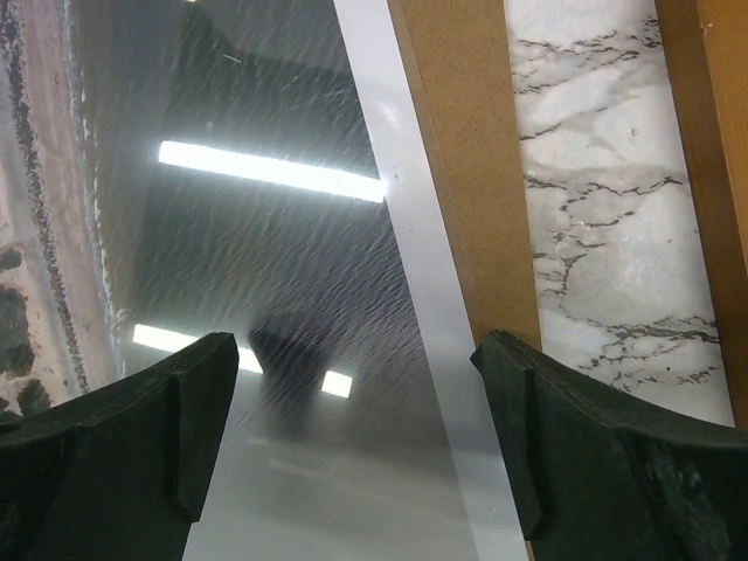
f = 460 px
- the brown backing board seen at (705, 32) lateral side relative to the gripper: Right
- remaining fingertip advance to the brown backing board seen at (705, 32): 5 cm
